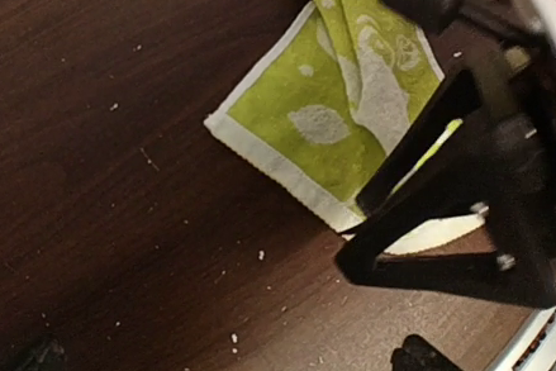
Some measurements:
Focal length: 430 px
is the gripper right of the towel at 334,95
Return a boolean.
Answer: False
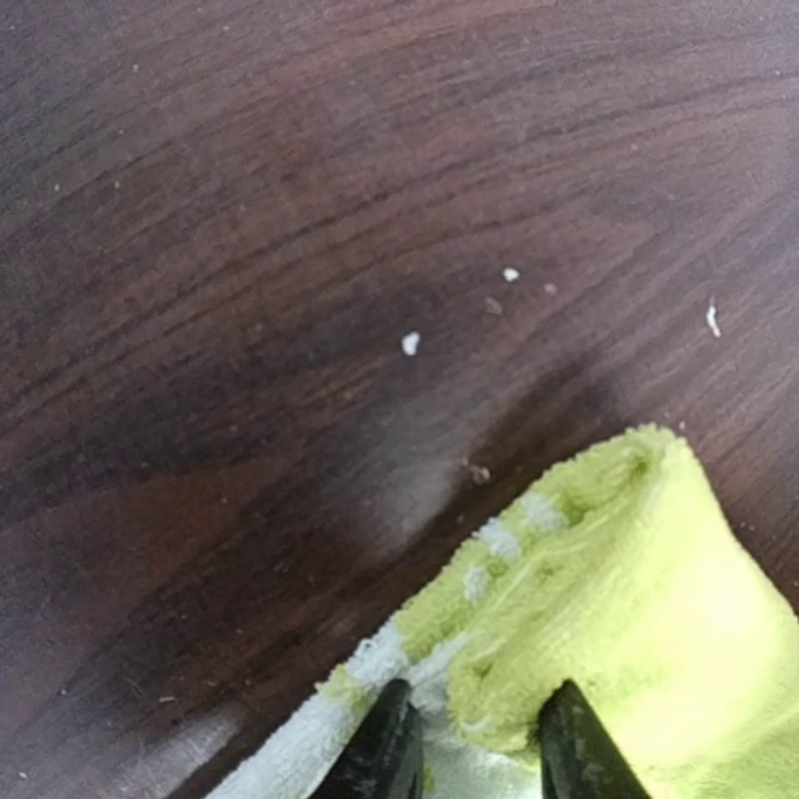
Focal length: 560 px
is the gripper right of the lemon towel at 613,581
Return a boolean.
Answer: False
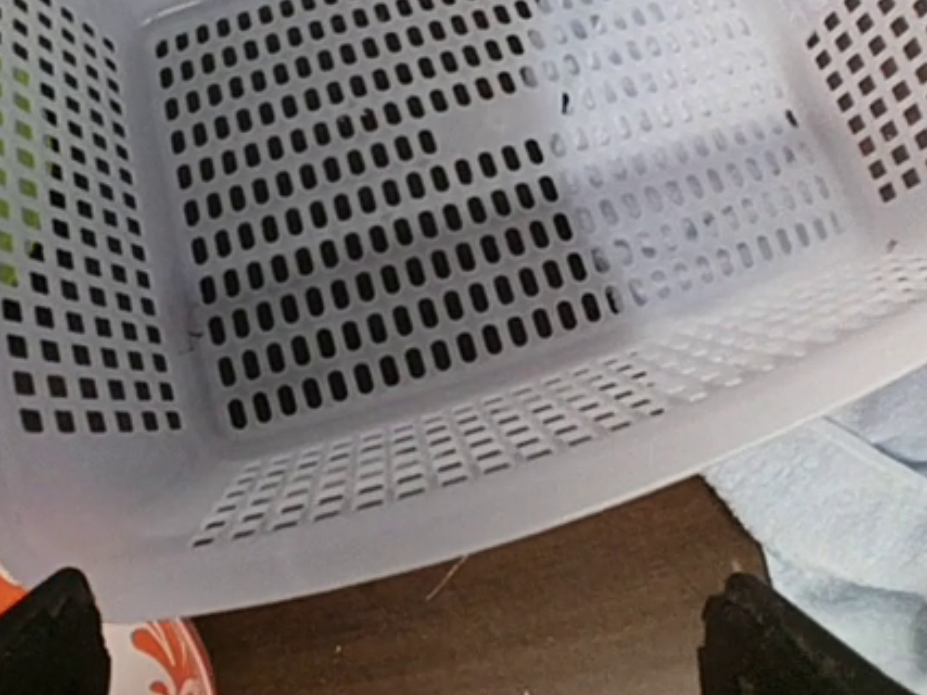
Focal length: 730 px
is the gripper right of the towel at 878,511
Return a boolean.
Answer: False
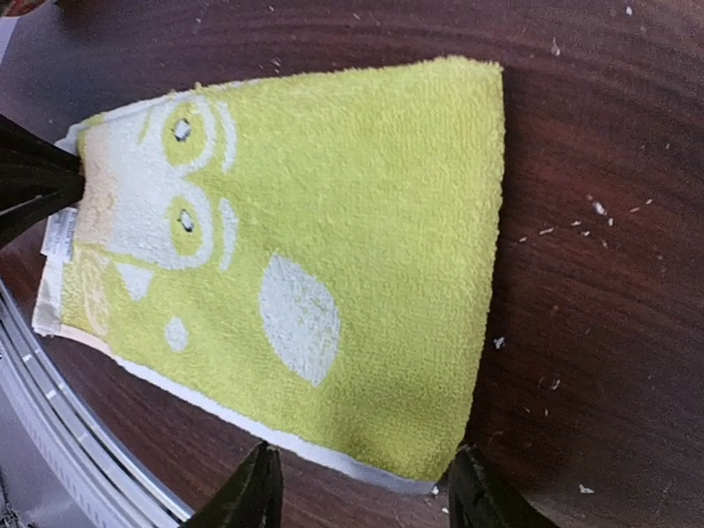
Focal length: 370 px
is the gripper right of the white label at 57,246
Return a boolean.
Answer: True
